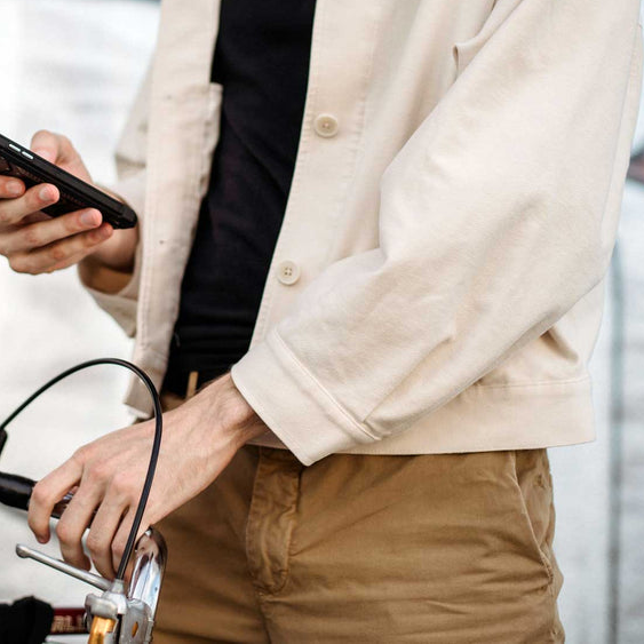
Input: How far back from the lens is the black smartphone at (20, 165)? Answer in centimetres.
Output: The camera is 76.4 cm from the black smartphone at (20, 165).
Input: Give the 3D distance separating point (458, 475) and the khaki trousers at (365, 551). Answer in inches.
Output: About 3.4 in.
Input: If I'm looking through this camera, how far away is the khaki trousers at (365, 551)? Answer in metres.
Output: 0.762 m.
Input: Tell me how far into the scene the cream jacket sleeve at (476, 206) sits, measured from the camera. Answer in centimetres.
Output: 66.9 cm or so.
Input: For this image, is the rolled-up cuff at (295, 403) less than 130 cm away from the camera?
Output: Yep
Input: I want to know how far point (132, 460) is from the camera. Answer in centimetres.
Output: Its depth is about 68.5 cm.
